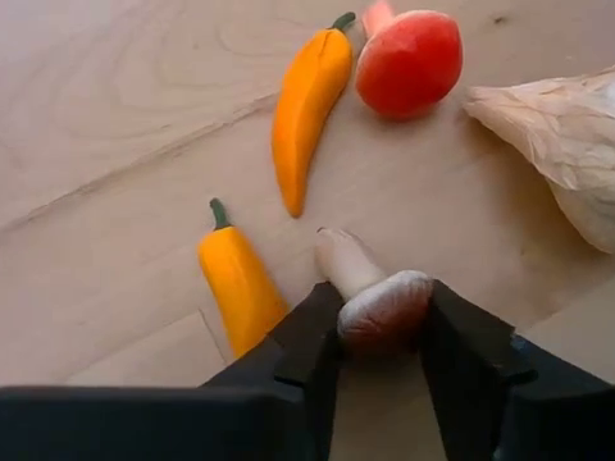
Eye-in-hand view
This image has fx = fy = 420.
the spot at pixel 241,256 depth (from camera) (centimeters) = 10.4
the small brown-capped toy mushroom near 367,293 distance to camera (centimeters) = 9.2
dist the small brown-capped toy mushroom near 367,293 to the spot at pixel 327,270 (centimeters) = 1.6
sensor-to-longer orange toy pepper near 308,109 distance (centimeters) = 11.0
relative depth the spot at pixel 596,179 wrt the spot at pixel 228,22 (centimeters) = -4.8
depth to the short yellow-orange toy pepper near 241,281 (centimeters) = 10.1
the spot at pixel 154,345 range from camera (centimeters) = 11.1
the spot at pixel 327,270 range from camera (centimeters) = 10.5
